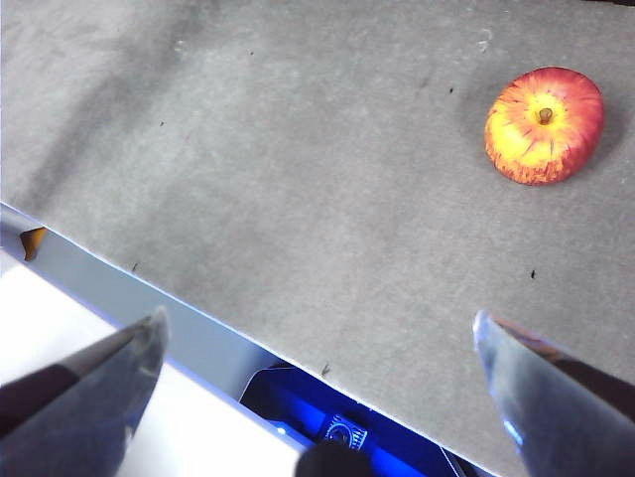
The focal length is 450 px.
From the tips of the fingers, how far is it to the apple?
It measures 0.220 m.
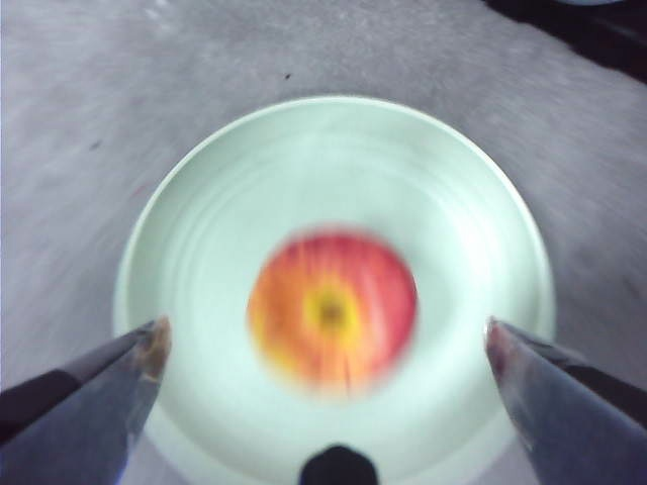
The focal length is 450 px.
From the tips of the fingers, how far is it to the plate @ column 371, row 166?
It measures 0.137 m.
